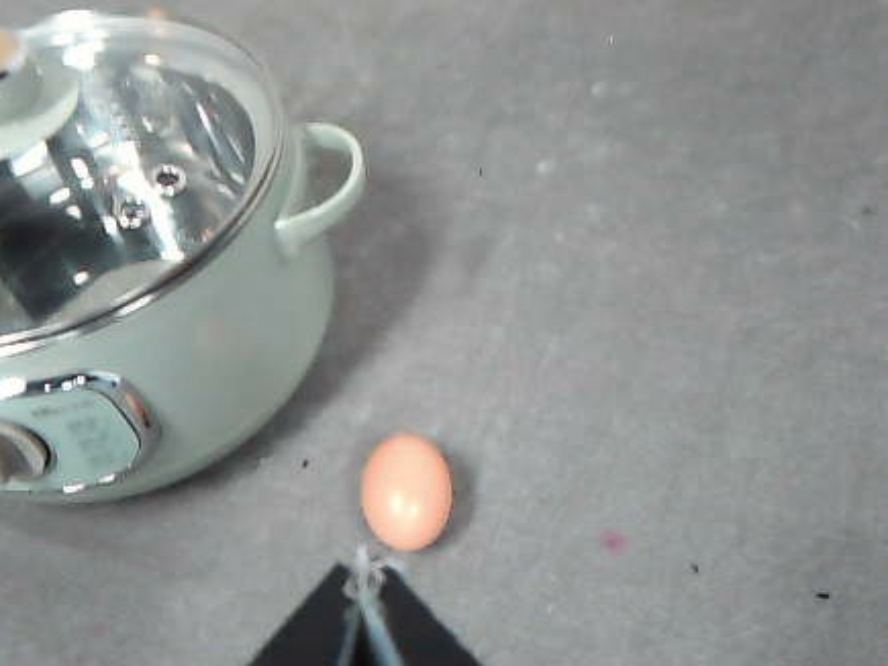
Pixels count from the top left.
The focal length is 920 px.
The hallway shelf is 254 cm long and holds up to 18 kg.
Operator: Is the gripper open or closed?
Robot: It looks closed
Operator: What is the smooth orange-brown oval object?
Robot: An egg
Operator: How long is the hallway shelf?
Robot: 254 cm
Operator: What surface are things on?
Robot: A grey, cloth-like surface
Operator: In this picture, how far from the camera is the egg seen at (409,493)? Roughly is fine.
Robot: around 41 cm
